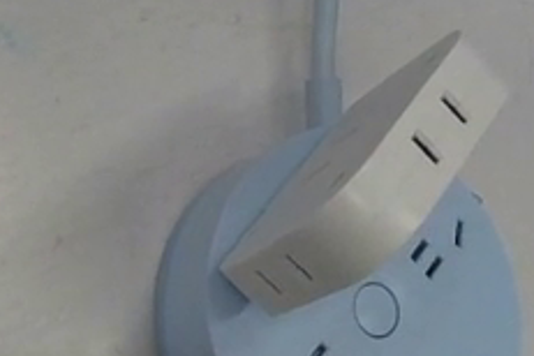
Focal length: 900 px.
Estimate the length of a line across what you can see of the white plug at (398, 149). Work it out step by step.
True size ≈ 6.7 cm
Opposite edges: (269, 307), (476, 55)
Size in the image = √((476 - 269)² + (307 - 55)²) = 326 px
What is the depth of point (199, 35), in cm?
25.6
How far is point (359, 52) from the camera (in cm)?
28.2
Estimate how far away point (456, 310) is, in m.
0.244
